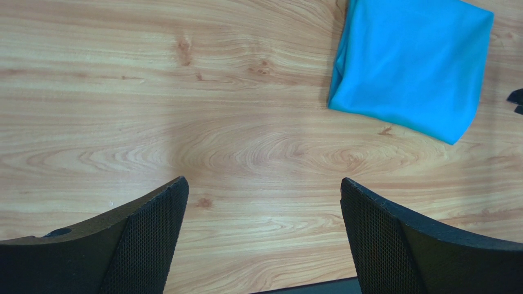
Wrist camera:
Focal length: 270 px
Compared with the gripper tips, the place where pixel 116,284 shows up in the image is lower.
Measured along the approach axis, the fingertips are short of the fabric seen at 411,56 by 24.2 cm.
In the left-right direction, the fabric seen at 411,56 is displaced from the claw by 19.4 cm right.
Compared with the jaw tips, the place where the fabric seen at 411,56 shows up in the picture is higher.
